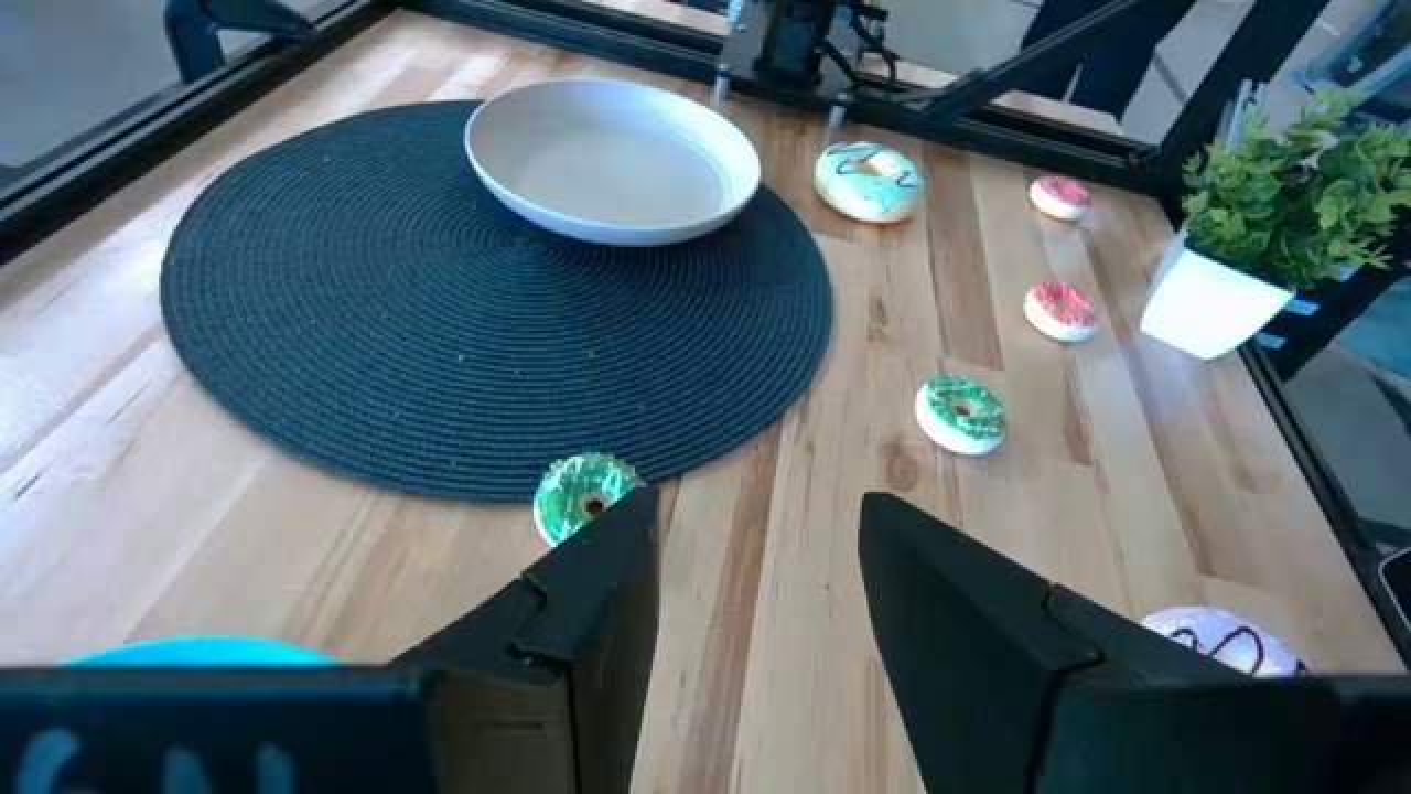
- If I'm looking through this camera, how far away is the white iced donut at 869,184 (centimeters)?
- 52.9 cm
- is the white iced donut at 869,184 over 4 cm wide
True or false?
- true
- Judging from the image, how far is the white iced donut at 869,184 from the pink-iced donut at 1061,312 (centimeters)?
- 16.4 cm
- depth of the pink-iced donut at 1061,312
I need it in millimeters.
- 479 mm
